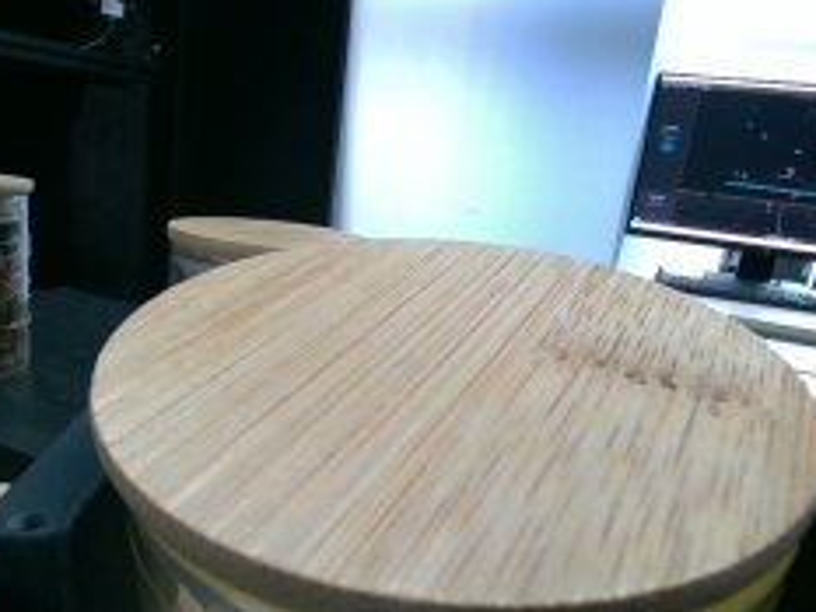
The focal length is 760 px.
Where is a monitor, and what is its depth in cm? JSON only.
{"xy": [789, 169], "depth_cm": 163.4}
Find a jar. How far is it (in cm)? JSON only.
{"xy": [467, 452], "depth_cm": 6.5}
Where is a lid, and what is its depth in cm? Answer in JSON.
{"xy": [215, 239], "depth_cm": 22.3}
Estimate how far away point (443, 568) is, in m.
0.053
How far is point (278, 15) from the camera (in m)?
1.633
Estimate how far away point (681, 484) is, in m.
0.062
